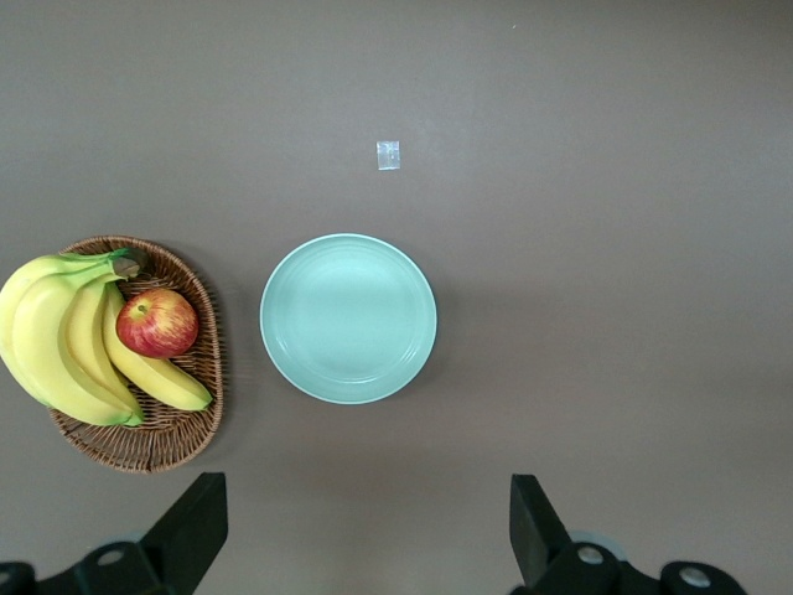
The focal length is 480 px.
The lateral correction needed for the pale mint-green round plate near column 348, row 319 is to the left.
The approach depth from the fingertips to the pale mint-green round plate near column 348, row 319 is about 40.0 centimetres.
